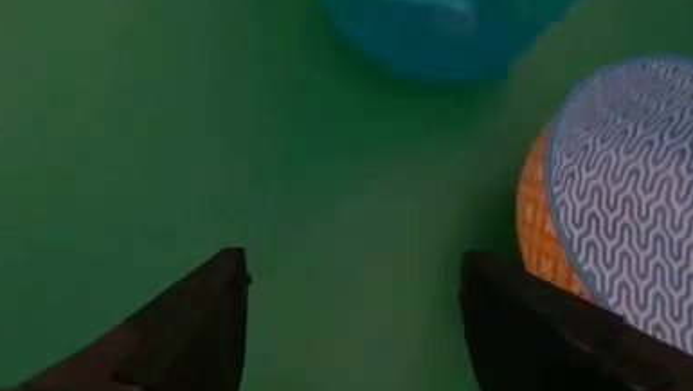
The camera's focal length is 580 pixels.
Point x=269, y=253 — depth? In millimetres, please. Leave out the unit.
220
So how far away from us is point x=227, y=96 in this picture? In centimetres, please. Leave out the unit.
24.7
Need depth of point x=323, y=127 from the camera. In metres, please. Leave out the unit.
0.249
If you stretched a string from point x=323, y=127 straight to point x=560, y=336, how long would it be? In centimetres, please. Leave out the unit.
18.5
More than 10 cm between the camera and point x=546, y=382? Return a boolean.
false
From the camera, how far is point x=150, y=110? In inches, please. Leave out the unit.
9.3
